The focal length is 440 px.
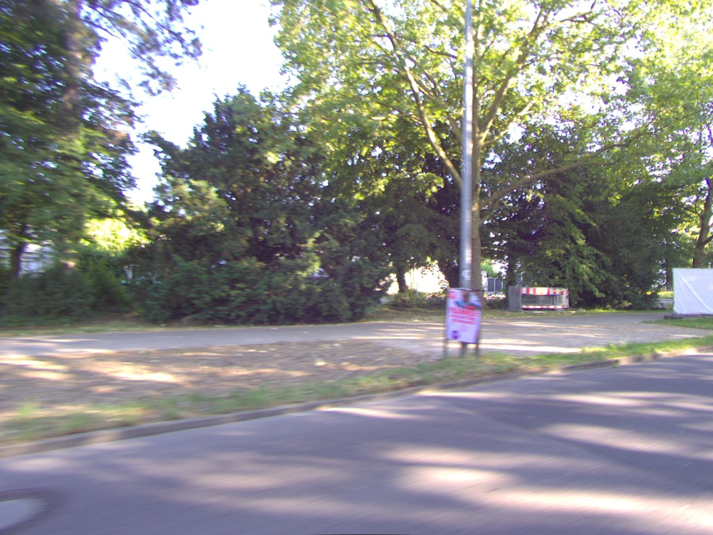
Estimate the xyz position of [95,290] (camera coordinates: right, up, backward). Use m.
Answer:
(-9.09, -0.78, -15.47)

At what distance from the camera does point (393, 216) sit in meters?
19.6

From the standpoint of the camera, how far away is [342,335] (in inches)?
477

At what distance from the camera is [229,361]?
8692 mm

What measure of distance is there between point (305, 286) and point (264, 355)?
383 centimetres

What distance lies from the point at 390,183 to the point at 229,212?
34.7 feet

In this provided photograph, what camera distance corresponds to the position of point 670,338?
11956 mm

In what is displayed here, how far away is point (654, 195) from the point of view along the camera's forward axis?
33.1 meters

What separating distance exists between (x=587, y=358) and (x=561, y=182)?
19.3m

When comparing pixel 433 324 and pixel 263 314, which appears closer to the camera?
pixel 263 314

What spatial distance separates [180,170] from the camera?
43.8ft

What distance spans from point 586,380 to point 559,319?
10779 millimetres

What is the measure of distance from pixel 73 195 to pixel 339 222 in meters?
7.46

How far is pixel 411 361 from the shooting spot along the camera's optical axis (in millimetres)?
8604

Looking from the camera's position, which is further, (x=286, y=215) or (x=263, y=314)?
(x=286, y=215)

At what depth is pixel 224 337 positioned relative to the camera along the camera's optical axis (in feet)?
37.6

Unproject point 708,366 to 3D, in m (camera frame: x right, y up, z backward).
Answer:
(7.01, -1.90, -8.57)

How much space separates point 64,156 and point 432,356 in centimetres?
1130

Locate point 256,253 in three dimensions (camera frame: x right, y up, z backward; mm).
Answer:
(-3528, 457, -15671)

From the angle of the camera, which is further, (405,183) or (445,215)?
(445,215)

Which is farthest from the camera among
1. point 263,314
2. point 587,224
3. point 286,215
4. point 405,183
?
point 587,224

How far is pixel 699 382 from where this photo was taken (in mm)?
7253

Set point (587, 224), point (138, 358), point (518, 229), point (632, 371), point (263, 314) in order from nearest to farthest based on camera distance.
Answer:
point (632, 371) < point (138, 358) < point (263, 314) < point (518, 229) < point (587, 224)
